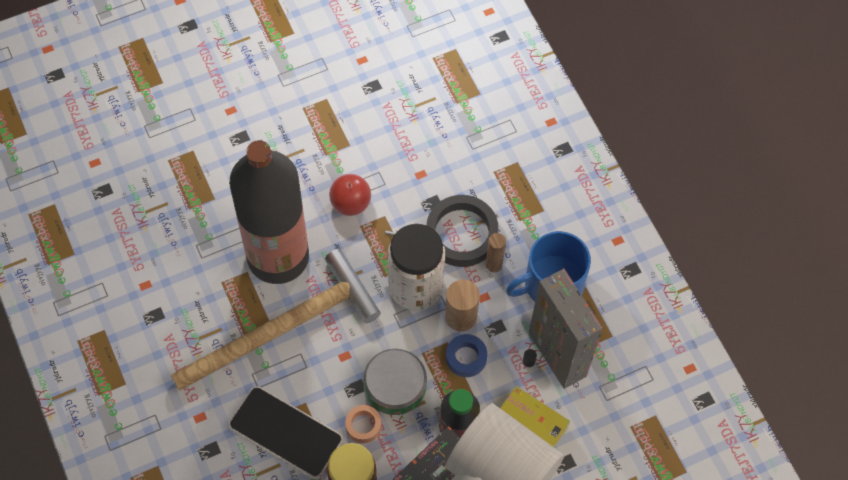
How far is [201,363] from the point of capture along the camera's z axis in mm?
1993

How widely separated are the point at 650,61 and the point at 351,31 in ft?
3.969

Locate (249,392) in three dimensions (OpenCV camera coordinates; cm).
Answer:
(-23.4, 20.5, 199.5)

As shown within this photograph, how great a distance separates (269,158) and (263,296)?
312mm

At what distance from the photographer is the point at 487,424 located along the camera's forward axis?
5.011ft

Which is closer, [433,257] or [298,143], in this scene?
[433,257]

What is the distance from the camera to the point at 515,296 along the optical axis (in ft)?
6.696

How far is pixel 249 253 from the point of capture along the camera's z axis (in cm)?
200.7

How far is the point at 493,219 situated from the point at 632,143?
117.7 cm

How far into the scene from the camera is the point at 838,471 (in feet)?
9.517

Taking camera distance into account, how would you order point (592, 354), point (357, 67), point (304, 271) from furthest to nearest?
point (357, 67), point (304, 271), point (592, 354)

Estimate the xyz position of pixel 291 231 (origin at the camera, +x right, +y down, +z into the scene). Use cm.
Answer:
(-17.3, -1.1, 194.0)

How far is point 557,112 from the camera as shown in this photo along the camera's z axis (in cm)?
219.1

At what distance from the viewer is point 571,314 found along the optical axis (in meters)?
1.860

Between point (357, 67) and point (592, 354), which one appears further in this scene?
point (357, 67)

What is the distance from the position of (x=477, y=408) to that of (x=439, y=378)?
11.6cm

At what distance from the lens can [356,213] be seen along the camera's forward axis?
2089mm
